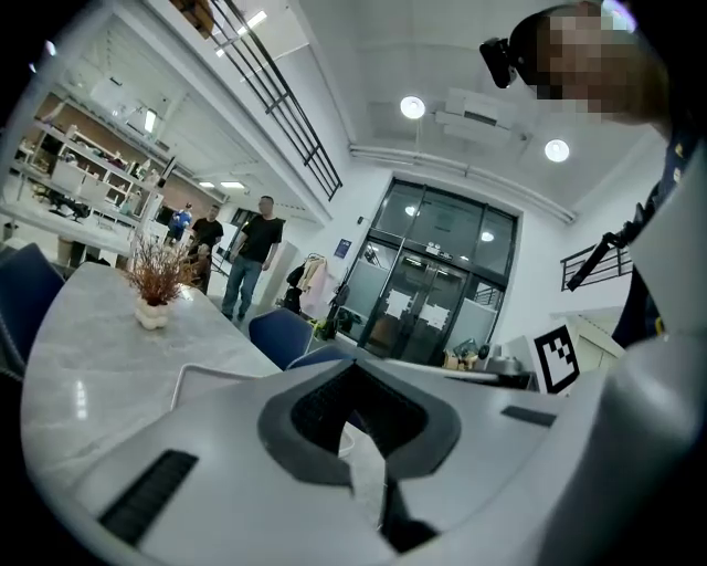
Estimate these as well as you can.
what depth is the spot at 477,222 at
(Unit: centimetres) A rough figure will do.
341 cm.
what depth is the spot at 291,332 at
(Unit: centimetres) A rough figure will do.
89 cm.
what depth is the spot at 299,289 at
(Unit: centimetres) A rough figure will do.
348 cm.
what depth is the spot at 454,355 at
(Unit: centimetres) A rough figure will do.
256 cm.
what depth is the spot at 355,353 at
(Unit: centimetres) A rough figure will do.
318 cm.
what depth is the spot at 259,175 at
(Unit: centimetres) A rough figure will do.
295 cm.
